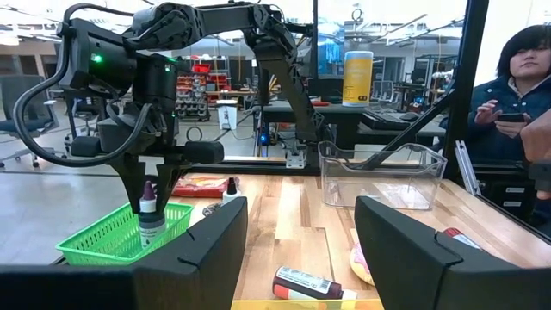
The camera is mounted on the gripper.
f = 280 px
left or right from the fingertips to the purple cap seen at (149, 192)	left
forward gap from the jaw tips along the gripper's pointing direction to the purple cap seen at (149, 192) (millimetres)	241
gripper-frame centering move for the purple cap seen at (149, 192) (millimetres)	left by 186 / down by 118
